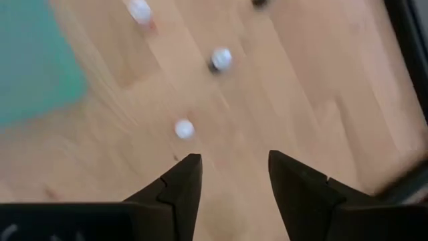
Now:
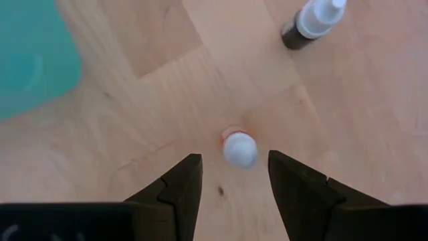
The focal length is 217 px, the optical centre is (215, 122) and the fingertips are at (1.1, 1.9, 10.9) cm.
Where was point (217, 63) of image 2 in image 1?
[170, 80]
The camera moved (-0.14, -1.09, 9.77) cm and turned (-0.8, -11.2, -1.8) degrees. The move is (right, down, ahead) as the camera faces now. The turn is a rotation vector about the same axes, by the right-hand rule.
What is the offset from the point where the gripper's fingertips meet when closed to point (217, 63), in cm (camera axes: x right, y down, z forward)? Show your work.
Match in image 1: (170, 80)
Lens distortion: small
Without the rotation = (170, 80) rotated by (0.8, 11.2, 1.8) degrees = (214, 77)
Disparity in y = 77 - 63 = 14 px
Pixels from centre = 77 - 122 = -45 px
Depth = (focal length · move down - pixels from centre · move ahead) / disparity = (217 · (-1.09) - (-45) · 9.77) / 14 = (-236.53 - (-439.65)) / 14 = 203.12 / 14 = 14.5 cm
Right of the camera = (x - centre x) · depth / focal length = (217 - 215) · 14.5 / 217 = 0.1 cm
Down from the camera = (y - centre y) · depth / focal length = (63 - 122) · 14.5 / 217 = -3.9 cm
From the fingertips = (right, down, depth) - fingertips = (0.1, -3.9, 14.5) - (1.1, 1.9, 10.9) = (-1.0, -5.8, 3.6) cm
Between the fingers? no
